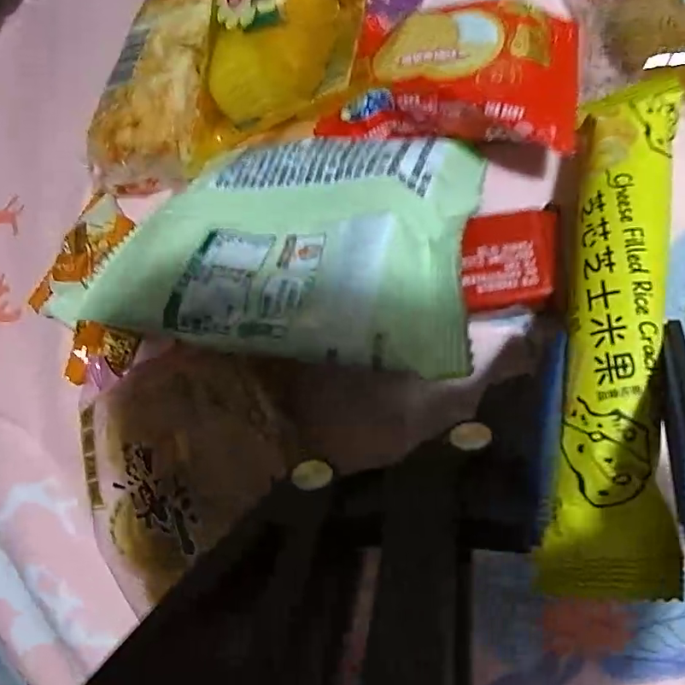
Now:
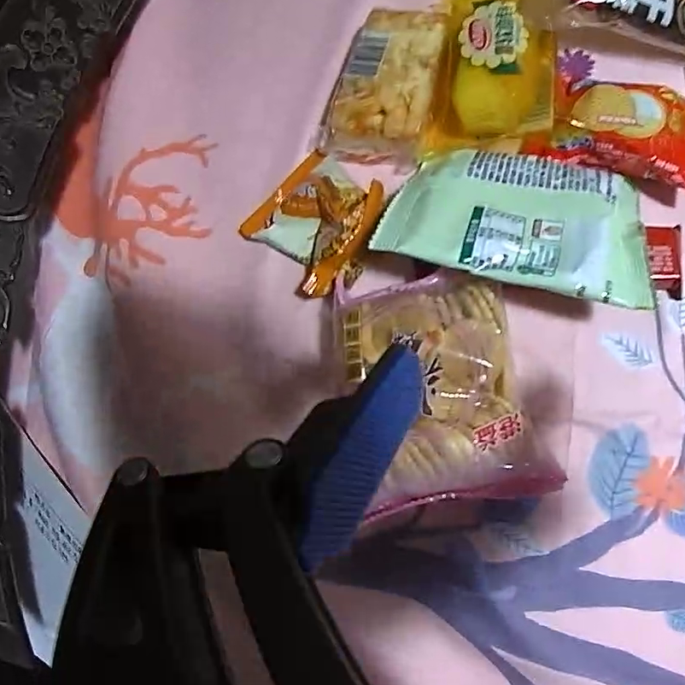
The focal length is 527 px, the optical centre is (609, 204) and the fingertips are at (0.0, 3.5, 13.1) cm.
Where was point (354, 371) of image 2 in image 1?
[94, 493]
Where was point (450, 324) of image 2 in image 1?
[187, 423]
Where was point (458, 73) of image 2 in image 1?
[216, 47]
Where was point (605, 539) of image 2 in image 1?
out of view
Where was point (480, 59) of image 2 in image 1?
[234, 19]
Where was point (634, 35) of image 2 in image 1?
out of view
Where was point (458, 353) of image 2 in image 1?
[199, 466]
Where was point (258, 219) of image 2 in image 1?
[43, 290]
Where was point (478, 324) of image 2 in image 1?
[229, 417]
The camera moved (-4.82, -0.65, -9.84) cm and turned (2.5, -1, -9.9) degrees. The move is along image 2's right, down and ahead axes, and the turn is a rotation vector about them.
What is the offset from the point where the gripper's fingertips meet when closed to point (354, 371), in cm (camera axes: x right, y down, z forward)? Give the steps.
Match in image 1: (94, 493)
Lens distortion: too large to triangulate
Estimated depth ~ 16.5 cm
Right of the camera ~ -9.1 cm
Down from the camera ~ 5.9 cm
From the fingertips = (right, down, depth) - fingertips = (-9.1, 5.9, 16.5) - (0.0, 3.5, 13.1) = (-9.1, 2.4, 3.4) cm
Between the fingers? no
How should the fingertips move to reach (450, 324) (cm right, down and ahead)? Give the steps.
Match in image 1: (187, 423)
Lens distortion: too large to triangulate
Estimated depth ~ 18.9 cm
Right of the camera ~ -6.0 cm
Down from the camera ~ 4.5 cm
From the fingertips = (right, down, depth) - fingertips = (-6.0, 4.5, 18.9) - (0.0, 3.5, 13.1) = (-6.0, 1.0, 5.8) cm
Between the fingers? no
